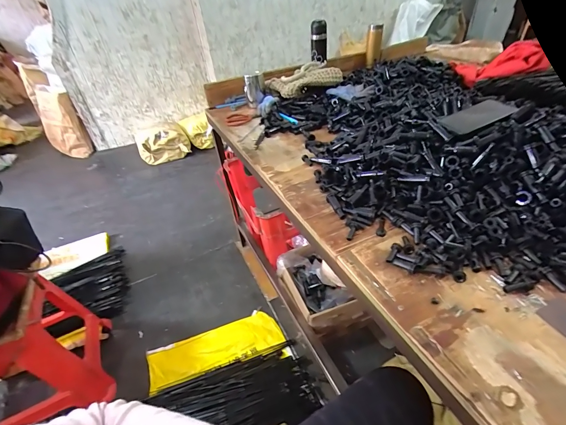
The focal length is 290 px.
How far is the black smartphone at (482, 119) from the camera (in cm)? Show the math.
Edges: (448, 130), (512, 105)
True size across the view ≈ 15.0 cm
Size in the image = √((512 - 448)² + (130 - 105)²) = 69 px
Distance = focal length · true size / size in the image = 290 · 15.0 / 69 = 63.0 cm
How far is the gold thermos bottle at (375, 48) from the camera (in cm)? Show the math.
Edges: (375, 24), (371, 66)
True size across the view ≈ 19.0 cm
Size in the image = √((375 - 371)² + (66 - 24)²) = 42 px
Distance = focal length · true size / size in the image = 290 · 19.0 / 42 = 131.2 cm
